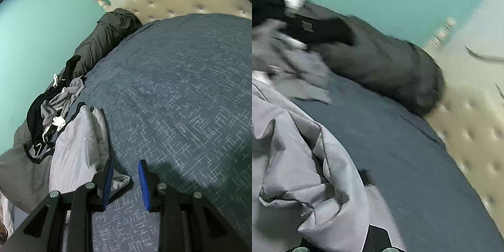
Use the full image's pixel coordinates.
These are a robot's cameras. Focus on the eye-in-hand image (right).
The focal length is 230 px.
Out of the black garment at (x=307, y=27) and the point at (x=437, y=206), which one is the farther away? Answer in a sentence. That's the black garment at (x=307, y=27).
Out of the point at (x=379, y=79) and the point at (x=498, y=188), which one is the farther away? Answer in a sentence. That's the point at (x=379, y=79).
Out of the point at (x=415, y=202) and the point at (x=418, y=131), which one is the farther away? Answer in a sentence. That's the point at (x=418, y=131).
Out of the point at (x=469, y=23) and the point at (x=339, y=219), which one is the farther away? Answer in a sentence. That's the point at (x=469, y=23).
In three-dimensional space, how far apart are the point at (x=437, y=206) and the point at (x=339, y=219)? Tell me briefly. Just about 64.1cm.
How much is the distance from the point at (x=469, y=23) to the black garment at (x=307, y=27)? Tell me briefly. Close to 94.9cm.
